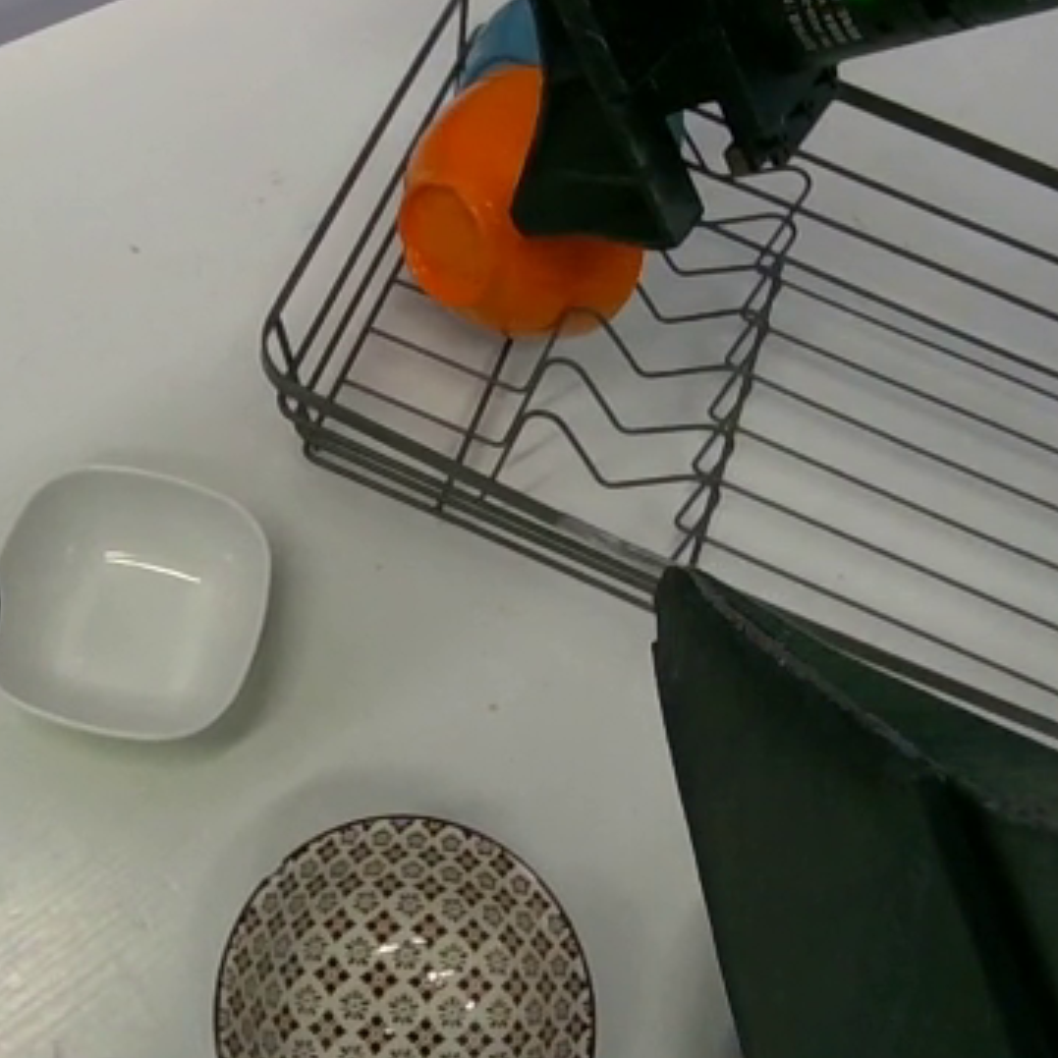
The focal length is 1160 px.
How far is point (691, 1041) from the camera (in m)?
0.43
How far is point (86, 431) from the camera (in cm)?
50.7
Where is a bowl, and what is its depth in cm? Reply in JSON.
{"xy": [402, 994], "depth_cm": 38.3}
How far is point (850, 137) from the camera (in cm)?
64.4
